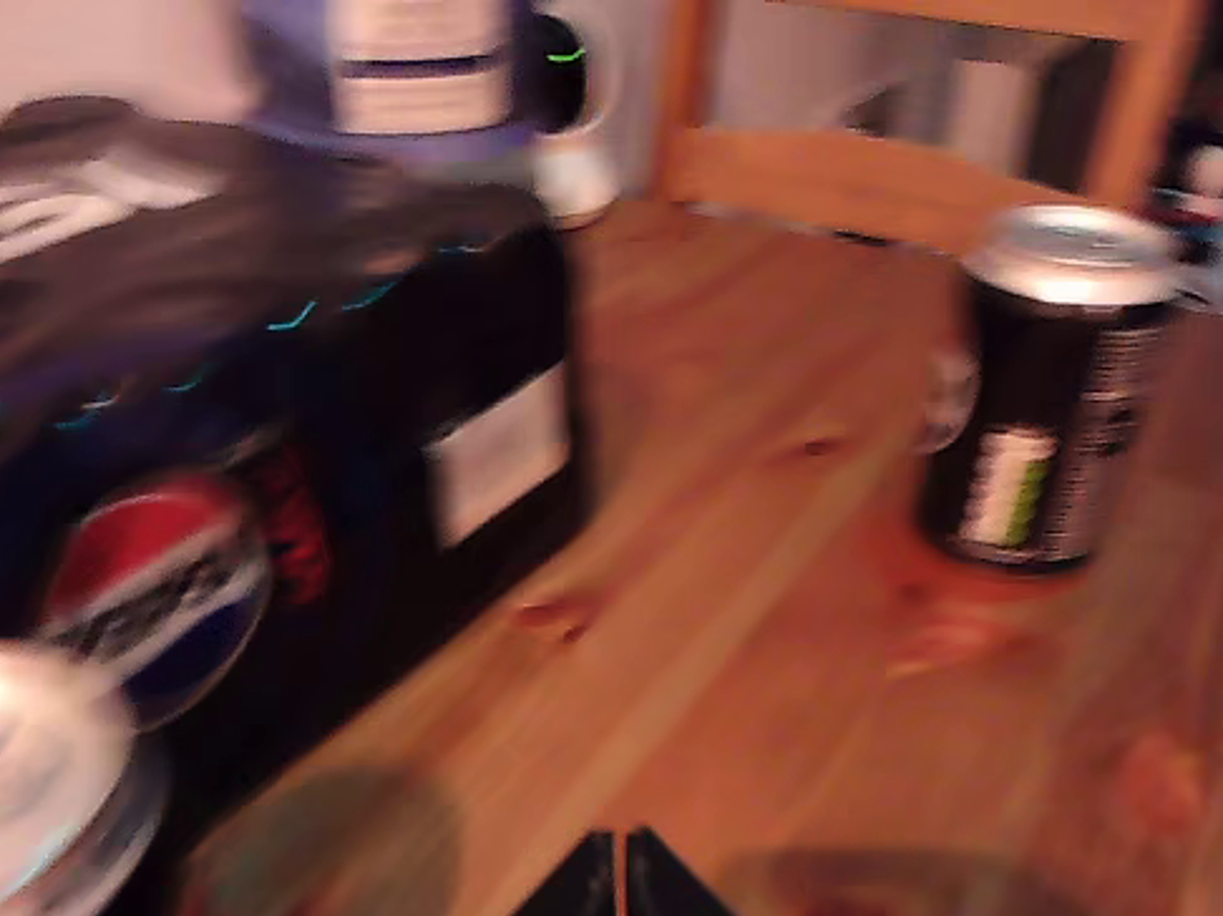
How much jaw opening does the text-side can require? Report lengths in cm. Number only.
Answer: 6.2
please estimate depth for the wooden chair
Report lengths in cm. Number only.
Answer: 74.3
What would a ruler say the text-side can is, lengthwise? Report lengths in cm. Number only.
Answer: 11.8
what depth is the text-side can at
Report lengths in cm. Number only.
Answer: 35.5
